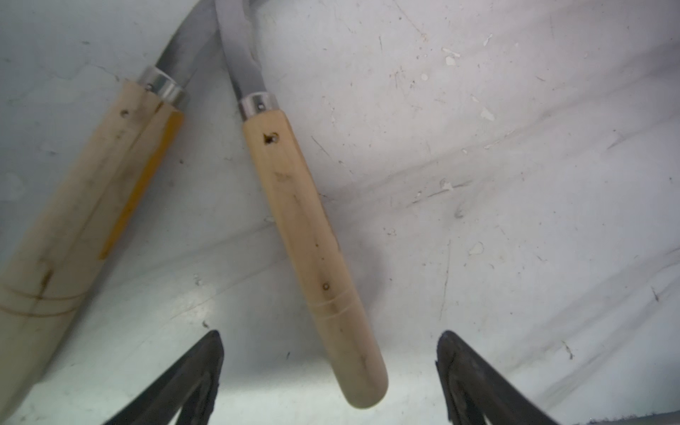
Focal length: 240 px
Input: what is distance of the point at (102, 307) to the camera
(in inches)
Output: Roughly 4.1in.
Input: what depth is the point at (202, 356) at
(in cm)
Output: Estimated at 8.0cm.
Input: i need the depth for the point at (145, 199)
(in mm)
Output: Looks like 106mm.
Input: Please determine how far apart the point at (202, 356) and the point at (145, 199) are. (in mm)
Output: I'd say 69mm.
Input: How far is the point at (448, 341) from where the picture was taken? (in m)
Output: 0.090m from the camera.
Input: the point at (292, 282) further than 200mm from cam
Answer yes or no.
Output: No
